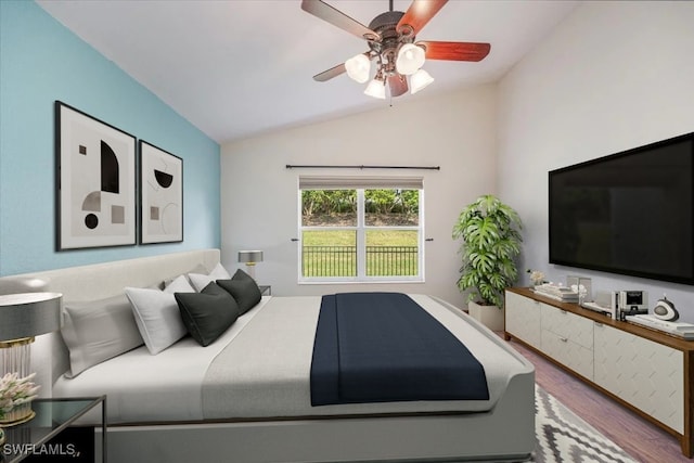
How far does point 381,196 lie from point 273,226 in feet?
4.99

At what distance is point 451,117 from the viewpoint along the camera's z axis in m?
4.46

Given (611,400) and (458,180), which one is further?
(458,180)

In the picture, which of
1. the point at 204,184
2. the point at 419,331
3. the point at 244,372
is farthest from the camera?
the point at 204,184

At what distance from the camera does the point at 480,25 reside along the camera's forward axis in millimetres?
2924

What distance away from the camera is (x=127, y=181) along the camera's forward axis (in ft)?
7.75

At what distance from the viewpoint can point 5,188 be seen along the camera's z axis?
1.51 metres

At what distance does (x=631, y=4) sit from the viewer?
2.47 meters

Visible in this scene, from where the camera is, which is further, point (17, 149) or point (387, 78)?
point (387, 78)

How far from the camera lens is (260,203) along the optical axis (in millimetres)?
4355

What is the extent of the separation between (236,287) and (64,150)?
133cm

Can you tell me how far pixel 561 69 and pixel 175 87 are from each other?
3582mm

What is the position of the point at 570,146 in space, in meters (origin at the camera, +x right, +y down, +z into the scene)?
(2.13, -0.80, 3.12)

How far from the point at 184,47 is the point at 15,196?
1.34m

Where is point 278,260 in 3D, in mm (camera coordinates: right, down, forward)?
(-921, 392, 4383)

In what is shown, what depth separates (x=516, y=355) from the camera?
1.71 meters

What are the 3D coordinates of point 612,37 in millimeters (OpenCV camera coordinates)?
(2148, -1572, 2654)

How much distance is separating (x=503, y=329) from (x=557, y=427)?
2.02 m

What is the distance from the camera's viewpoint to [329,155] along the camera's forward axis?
438cm

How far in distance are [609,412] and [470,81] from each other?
12.3 ft

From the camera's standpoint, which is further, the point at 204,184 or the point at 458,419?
the point at 204,184

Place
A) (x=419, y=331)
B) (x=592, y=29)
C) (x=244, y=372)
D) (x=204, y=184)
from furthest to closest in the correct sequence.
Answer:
(x=204, y=184) → (x=592, y=29) → (x=419, y=331) → (x=244, y=372)

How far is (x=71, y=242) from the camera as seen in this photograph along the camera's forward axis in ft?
6.08
